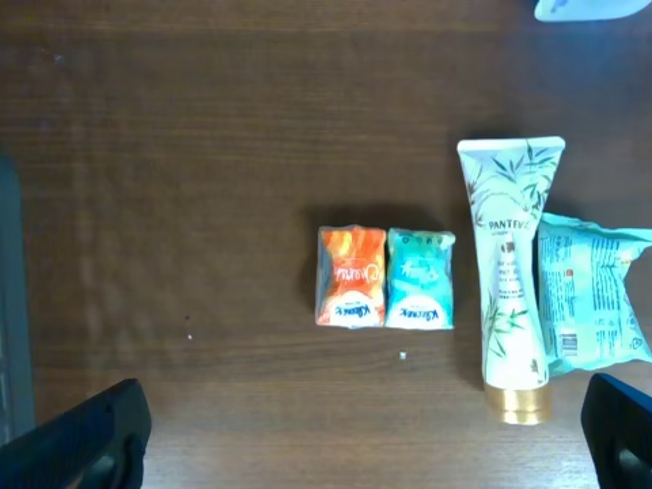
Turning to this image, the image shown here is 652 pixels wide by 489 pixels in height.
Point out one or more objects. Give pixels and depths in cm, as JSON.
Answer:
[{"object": "teal packet", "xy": [588, 295], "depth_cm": 31.2}, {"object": "tube", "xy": [514, 276], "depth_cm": 29.8}, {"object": "orange tissue pack", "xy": [352, 276], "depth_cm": 32.7}, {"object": "teal tissue pack", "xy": [421, 277], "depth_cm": 31.9}]

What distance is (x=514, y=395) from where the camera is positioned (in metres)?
0.304

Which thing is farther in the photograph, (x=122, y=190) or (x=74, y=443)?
(x=122, y=190)

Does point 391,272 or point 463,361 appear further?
point 463,361

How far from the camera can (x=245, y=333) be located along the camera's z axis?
0.365 m

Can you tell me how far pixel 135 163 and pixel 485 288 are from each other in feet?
0.944

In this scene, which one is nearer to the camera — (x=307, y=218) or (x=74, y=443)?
(x=74, y=443)

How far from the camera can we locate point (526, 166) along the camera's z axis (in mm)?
305

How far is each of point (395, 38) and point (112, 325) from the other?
32.3cm

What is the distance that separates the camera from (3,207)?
0.347 metres

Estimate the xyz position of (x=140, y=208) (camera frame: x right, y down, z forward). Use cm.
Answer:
(-14.6, -2.9, 36.6)

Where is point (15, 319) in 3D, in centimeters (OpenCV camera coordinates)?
(-23.4, 5.7, 35.6)

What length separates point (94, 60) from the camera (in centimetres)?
36.3

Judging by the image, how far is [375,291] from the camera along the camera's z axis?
328 millimetres

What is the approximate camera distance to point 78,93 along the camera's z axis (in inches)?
14.37

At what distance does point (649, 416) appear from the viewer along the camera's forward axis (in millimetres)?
69

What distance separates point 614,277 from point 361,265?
0.186 metres

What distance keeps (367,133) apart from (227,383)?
232mm
